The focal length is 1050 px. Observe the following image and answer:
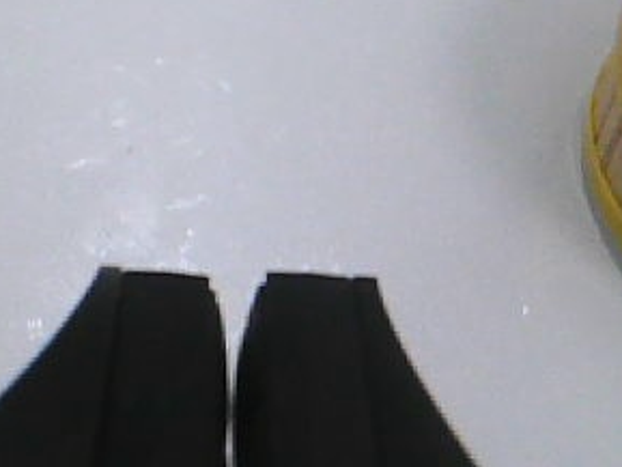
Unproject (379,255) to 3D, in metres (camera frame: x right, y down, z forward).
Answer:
(0.028, 0.009, 0.445)

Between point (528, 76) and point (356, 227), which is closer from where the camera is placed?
point (356, 227)

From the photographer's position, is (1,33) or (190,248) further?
(1,33)

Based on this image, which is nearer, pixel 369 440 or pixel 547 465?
pixel 369 440

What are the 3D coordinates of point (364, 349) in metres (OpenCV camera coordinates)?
(0.005, 0.011, 0.103)

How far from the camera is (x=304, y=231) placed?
0.45 metres

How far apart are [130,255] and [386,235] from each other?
10.8 cm

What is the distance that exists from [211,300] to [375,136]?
37.8 cm

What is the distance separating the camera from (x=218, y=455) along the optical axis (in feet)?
0.29

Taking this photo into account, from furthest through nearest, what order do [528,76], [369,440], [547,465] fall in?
[528,76]
[547,465]
[369,440]

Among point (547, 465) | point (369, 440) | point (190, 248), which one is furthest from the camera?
point (190, 248)

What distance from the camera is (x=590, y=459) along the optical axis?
1.315ft

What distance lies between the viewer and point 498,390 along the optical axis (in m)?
0.41

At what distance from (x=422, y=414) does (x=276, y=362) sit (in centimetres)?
1.4

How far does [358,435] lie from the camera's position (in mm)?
91

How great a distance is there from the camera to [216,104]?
1.598 feet

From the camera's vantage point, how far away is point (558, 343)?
42.7 cm

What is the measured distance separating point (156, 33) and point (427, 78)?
0.443 feet

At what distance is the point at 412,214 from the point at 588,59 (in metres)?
0.14

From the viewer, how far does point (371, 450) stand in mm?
89

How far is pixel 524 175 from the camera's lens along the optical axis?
47.5 centimetres

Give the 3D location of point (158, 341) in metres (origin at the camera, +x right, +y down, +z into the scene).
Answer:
(-0.015, 0.010, 0.101)

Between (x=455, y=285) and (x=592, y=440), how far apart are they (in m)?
0.08
